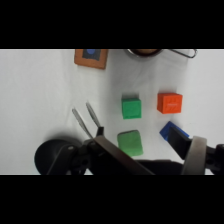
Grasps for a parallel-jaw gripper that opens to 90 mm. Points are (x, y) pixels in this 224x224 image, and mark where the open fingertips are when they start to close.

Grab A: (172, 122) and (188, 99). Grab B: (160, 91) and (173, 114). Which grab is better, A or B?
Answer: B

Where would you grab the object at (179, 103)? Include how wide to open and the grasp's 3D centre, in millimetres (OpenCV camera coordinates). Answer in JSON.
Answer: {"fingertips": [[167, 115], [169, 89]], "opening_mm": 88, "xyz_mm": [181, -35, 393]}

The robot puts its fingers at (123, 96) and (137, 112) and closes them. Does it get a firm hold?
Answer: No

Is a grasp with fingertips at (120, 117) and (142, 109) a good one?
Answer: Yes

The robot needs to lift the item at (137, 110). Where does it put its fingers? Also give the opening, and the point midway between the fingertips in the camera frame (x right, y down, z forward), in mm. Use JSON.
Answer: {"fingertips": [[119, 108], [142, 106]], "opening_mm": 78, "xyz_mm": [61, -19, 401]}

